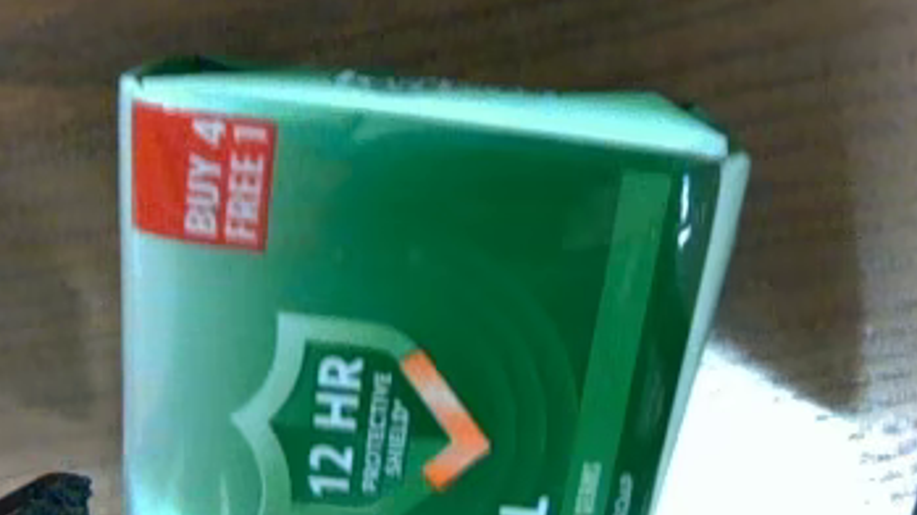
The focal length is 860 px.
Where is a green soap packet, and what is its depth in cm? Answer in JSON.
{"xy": [429, 250], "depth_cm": 7.4}
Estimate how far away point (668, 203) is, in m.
0.073
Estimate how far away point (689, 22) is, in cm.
9.4
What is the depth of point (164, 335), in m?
0.077
